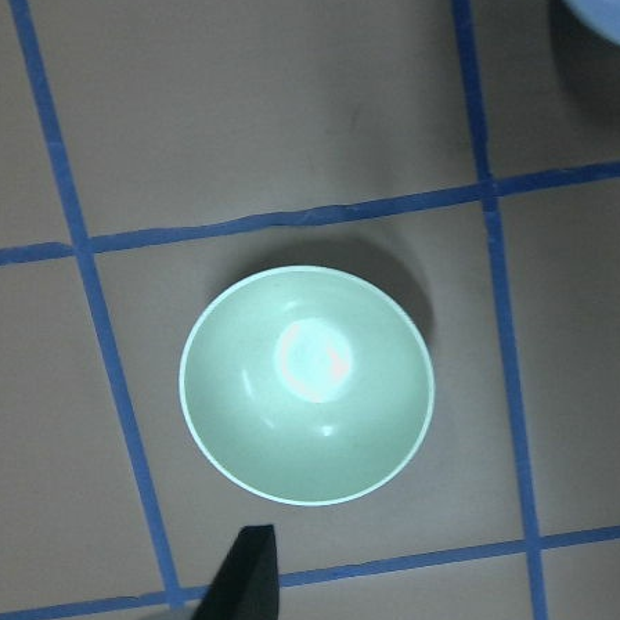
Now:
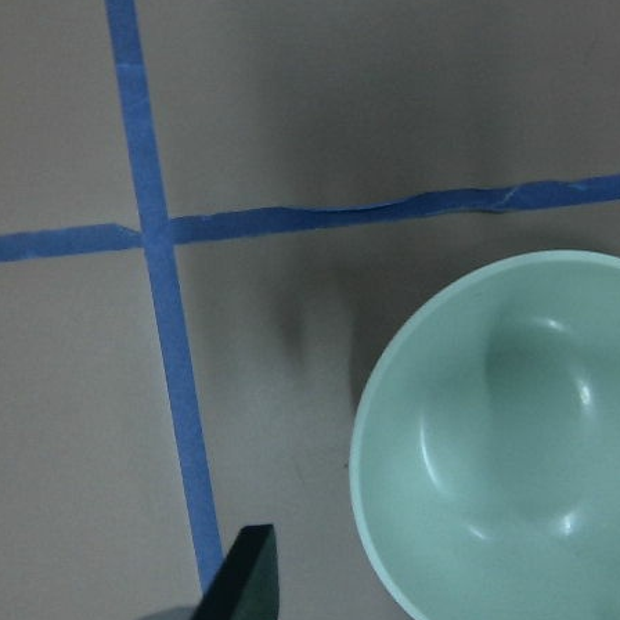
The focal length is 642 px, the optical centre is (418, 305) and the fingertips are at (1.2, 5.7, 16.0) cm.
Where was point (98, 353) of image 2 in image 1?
[54, 320]
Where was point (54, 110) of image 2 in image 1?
[12, 174]
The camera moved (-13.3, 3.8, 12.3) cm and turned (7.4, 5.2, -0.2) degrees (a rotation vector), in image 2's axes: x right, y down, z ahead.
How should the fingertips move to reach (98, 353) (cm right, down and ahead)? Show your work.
Match in image 1: (54, 320)
Lens distortion: small
With the camera's turn undone = (54, 320) rotated by (-7.4, -5.2, 0.2) degrees = (-33, 406)
Shift in x = -33 − 98 = -131 px
Pixels from centre = -33 − 418 = -451 px
Depth = (focal length × move right − pixels from centre × move ahead) / shift = (642 × (-13.3) − (-451) × 12.3) / (-131) = (-8538.6 − (-5547.3)) / (-131) = -2991.3 / (-131) = 22.8 cm
Right of the camera = (x − centre x) × depth / focal length = (98 − 418) × 22.8 / 642 = -11.4 cm
Down from the camera = (y − centre y) × depth / focal length = (353 − 305) × 22.8 / 642 = 1.7 cm
From the fingertips = (right, down, depth) − fingertips = (-11.4, 1.7, 22.8) − (1.2, 5.7, 16.0) = (-12.6, -4.0, 6.8) cm
Between the fingers? no
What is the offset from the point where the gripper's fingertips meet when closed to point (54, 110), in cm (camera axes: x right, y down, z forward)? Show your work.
Match in image 1: (12, 174)
Lens distortion: small
With the camera's turn undone = (12, 174) rotated by (-7.4, -5.2, 0.2) degrees = (-66, 251)
Shift in y = 251 − 110 = 141 px
Pixels from centre = 251 − 305 = -54 px
Depth = (focal length × move down − pixels from centre × move ahead) / shift = (642 × 3.8 − (-54) × 12.3) / 141 = (2439.6 − (-664.2)) / 141 = 3103.8 / 141 = 22.0 cm
Right of the camera = (x − centre x) × depth / focal length = (54 − 418) × 22.0 / 642 = -12.5 cm
Down from the camera = (y − centre y) × depth / focal length = (110 − 305) × 22.0 / 642 = -6.7 cm
From the fingertips = (right, down, depth) − fingertips = (-12.5, -6.7, 22.0) − (1.2, 5.7, 16.0) = (-13.7, -12.4, 6.0) cm
Between the fingers? no
